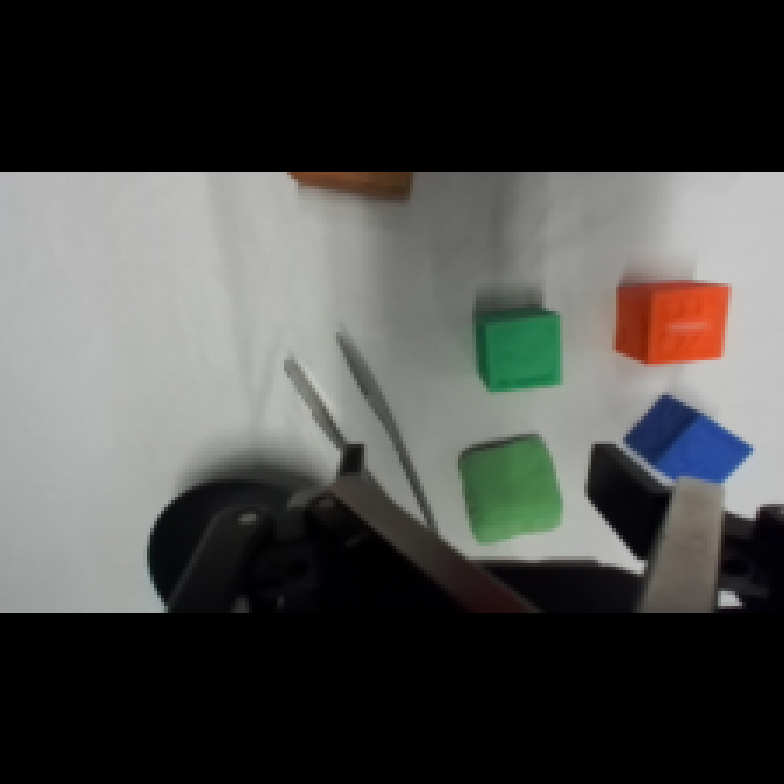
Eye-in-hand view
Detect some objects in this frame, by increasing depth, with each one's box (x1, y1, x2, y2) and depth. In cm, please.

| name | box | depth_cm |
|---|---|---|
| orange cube | [616, 284, 732, 364] | 31.6 |
| green cube | [476, 308, 564, 392] | 32.7 |
| blue block | [626, 396, 752, 483] | 35.0 |
| metal tweezers | [284, 332, 438, 532] | 38.0 |
| green cube | [462, 438, 564, 546] | 38.4 |
| black round object | [147, 480, 290, 602] | 39.3 |

